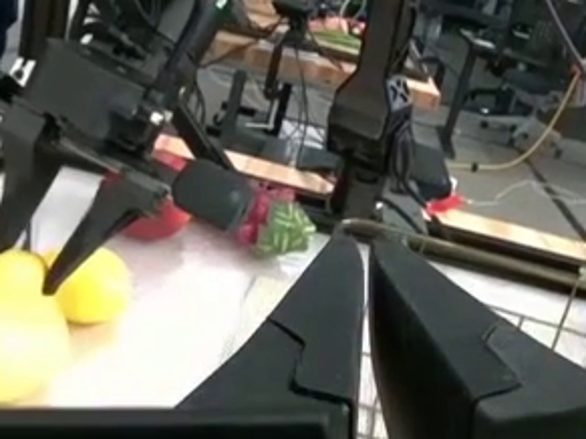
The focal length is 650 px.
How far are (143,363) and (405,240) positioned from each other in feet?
1.101

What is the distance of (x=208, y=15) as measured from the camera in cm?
36.5

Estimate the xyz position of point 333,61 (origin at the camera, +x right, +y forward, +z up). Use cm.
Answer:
(10.0, 159.4, 39.3)

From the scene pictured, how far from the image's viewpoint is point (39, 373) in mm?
378

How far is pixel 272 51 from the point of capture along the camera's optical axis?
1551mm

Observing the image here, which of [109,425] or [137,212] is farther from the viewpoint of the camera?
[137,212]

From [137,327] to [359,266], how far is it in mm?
411

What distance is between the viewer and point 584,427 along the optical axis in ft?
0.134

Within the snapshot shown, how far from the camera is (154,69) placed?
1.159 feet

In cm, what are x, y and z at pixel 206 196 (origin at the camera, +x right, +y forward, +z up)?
(-4.7, 36.0, 1.3)

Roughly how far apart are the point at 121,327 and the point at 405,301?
0.423m

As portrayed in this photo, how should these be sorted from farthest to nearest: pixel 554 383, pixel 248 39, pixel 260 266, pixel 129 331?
1. pixel 248 39
2. pixel 260 266
3. pixel 129 331
4. pixel 554 383

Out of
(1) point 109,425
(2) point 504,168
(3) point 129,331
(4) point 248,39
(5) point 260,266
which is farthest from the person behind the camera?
(2) point 504,168

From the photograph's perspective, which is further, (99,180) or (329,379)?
(99,180)

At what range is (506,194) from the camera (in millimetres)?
3525

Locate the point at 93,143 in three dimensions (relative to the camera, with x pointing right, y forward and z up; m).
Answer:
(-0.109, 0.361, 0.042)

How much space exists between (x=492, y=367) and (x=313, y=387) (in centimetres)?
1.8

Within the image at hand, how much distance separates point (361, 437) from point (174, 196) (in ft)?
0.652

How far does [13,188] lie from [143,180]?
73 millimetres

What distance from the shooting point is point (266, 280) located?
1.910ft

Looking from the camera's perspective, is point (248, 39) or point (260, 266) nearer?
point (260, 266)

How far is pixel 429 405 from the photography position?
7.3 cm

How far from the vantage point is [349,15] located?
1.955 meters
